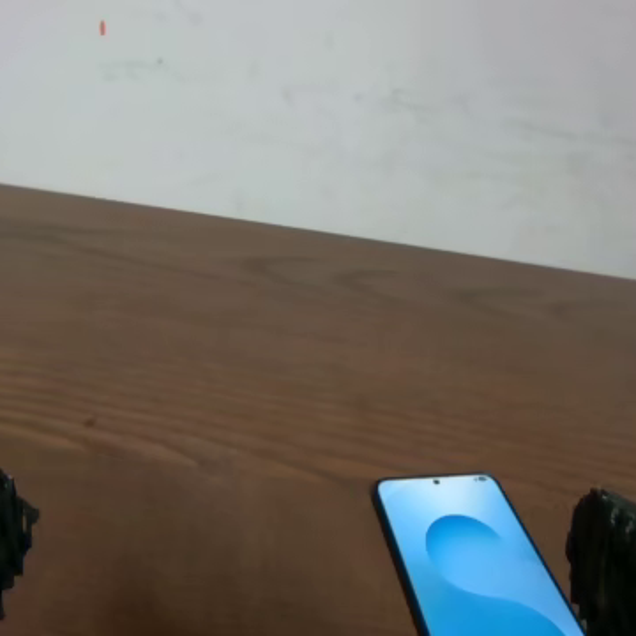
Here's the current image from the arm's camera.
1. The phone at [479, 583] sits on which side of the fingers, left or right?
right
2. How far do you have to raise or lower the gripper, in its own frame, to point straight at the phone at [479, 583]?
down by 160 mm
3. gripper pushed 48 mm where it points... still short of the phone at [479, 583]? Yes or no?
yes
